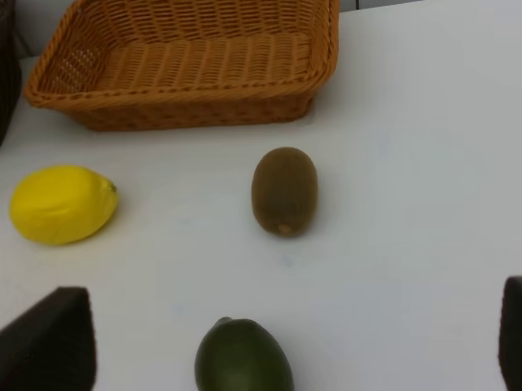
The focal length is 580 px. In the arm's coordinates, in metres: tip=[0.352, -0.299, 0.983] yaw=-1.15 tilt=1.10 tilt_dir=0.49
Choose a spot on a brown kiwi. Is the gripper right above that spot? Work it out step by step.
Brown kiwi: pixel (283, 191)
Going straight down, the gripper lands: below the picture
Error right in the picture ≈ -0.032 m
Error up in the picture ≈ 0.218 m
Picture right, in the arm's axes = (cos(yaw), sin(yaw)) = (cos(-1.15), sin(-1.15)) = (0.408, -0.913)
Picture up, in the arm's axes = (-sin(yaw), cos(yaw)) = (0.913, 0.408)
Move = error right × picture right + error up × picture up = -0.032 × (0.408, -0.913) + 0.218 × (0.913, 0.408) = (0.186, 0.118) m
New position = tip + move = (0.352, -0.299) + (0.186, 0.118) = (0.538, -0.181) m
Distance to move = √(0.186² + 0.118²) = 0.220 m
Lined up (within 0.02 m)? 0.220 ≥ 0.02, so no
